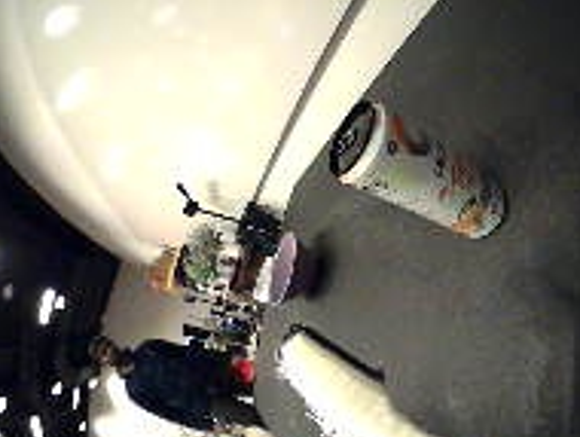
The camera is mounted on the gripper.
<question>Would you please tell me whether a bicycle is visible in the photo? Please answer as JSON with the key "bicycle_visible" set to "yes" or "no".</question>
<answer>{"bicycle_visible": "no"}</answer>
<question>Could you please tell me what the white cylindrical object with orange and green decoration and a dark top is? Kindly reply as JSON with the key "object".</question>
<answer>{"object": "can"}</answer>
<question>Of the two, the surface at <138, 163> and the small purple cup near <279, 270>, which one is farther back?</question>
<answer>The surface at <138, 163> is farther.</answer>
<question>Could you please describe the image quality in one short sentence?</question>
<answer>The image is blurry and low in resolution, with some overexposed bright areas.</answer>
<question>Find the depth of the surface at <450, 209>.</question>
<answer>The surface at <450, 209> sits about 5.8 inches away.</answer>
